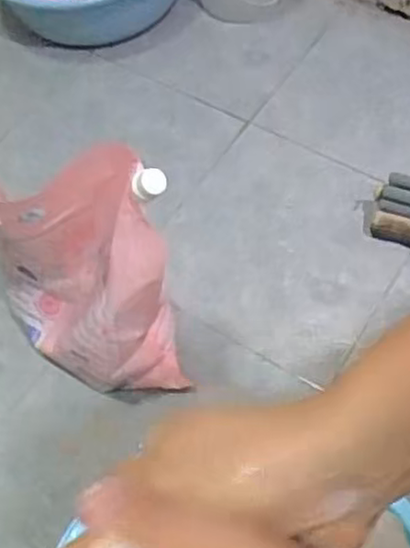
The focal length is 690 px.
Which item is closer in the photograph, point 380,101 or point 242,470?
point 242,470

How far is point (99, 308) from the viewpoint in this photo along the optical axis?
27.31 inches

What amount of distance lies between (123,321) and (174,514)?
0.442 meters

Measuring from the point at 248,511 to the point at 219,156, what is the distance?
2.701 ft

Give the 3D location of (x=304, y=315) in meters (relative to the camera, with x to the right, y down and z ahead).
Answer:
(0.125, 0.051, 0.846)

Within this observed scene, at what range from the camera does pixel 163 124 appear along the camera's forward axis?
41.95 inches

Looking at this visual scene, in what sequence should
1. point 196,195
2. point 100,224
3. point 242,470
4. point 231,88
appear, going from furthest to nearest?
point 231,88 → point 196,195 → point 100,224 → point 242,470

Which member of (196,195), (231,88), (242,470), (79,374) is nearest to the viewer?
(242,470)

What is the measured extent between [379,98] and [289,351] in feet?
1.429

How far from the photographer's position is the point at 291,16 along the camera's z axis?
111.9cm

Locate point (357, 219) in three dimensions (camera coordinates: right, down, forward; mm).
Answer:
(203, -72, 897)

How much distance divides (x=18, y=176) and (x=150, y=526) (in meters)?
0.891

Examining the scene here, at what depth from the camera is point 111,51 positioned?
1153mm

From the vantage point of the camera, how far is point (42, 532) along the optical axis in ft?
2.465

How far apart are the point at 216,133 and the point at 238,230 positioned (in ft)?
0.626

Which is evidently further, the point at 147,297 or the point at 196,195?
the point at 196,195

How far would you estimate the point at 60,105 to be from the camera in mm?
1108

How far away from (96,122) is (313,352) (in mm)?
513

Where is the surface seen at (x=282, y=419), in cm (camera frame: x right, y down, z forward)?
(2.8, 5.2, 24.9)

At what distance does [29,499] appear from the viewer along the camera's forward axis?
2.544ft

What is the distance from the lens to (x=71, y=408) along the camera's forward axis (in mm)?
819

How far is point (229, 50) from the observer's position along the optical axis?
44.21 inches
